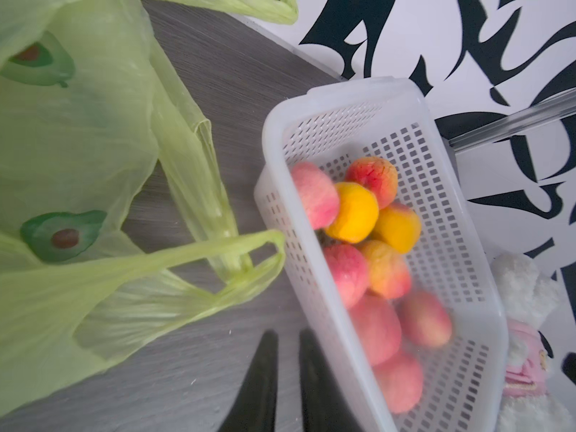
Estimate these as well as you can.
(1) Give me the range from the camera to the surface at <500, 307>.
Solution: 34.0 centimetres
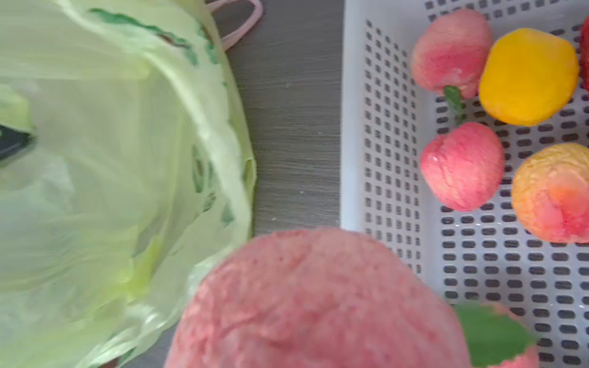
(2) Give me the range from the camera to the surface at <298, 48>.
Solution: 45.4 centimetres
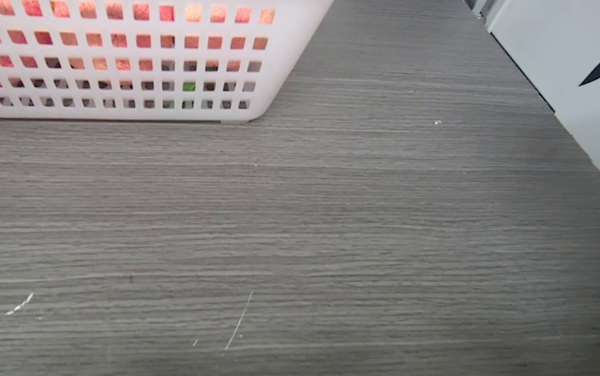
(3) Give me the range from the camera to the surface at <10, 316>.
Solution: 13.1 centimetres
